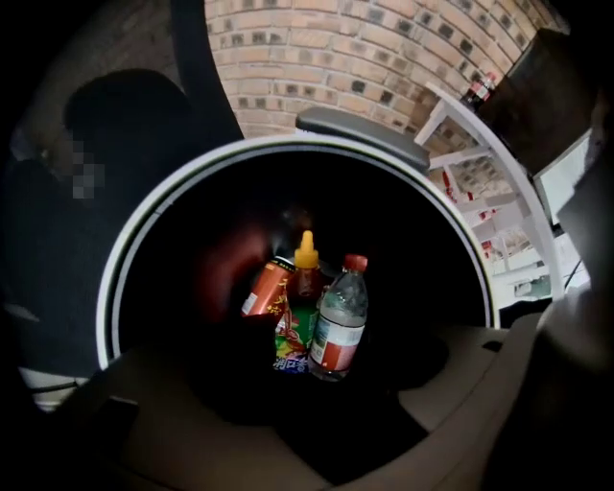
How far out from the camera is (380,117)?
1.308ft

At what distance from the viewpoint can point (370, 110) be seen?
0.384 m

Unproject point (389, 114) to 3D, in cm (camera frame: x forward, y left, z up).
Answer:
(38.0, -25.0, 44.7)

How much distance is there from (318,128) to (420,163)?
178 mm

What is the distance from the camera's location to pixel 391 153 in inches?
7.90

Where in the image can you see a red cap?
(355,263)

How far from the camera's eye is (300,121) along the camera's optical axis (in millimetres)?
193

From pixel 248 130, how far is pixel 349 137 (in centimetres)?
56.5

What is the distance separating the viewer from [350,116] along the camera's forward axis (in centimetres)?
21.2

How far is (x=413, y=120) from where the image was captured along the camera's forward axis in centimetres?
36.9

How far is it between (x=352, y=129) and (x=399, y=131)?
1.392 ft

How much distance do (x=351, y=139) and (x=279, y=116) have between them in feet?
1.484

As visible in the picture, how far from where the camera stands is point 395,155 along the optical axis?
201 mm

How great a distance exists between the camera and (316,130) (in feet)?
0.658

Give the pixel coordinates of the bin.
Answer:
(126, 258)

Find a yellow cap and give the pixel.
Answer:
(306, 257)

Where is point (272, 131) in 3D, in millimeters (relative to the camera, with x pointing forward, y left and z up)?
(513, 190, 465)
